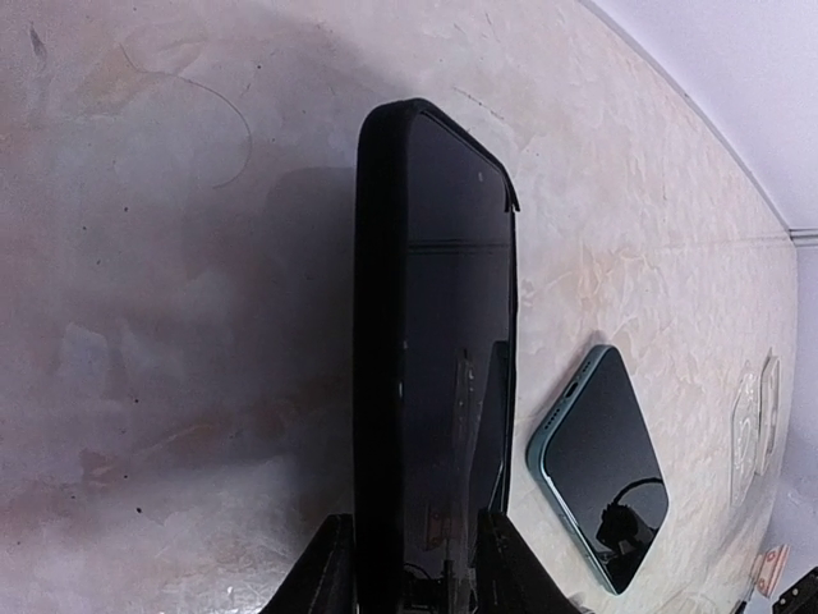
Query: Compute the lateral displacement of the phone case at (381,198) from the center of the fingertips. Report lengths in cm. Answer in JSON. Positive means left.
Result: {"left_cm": 0.6}
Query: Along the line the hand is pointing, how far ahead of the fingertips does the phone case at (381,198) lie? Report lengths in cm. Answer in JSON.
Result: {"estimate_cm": 1.7}
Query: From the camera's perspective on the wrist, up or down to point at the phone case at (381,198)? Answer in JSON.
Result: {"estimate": "up"}
